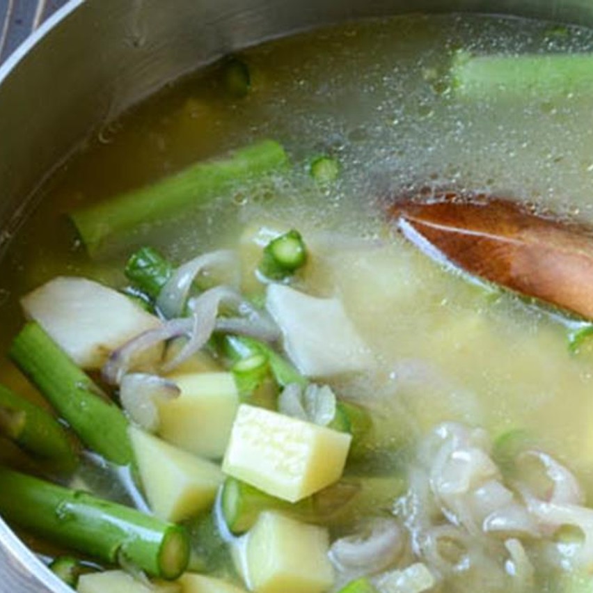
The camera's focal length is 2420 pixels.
A grasp on the sliced shallot seen at (145, 397) requires a jaw opening of about 1.1 centimetres.
The distance from the camera to the diced potato chunk seen at (88, 319) comes out to 54.0 centimetres.
Measured end to end, the diced potato chunk seen at (88, 319) is approximately 3.3 centimetres.
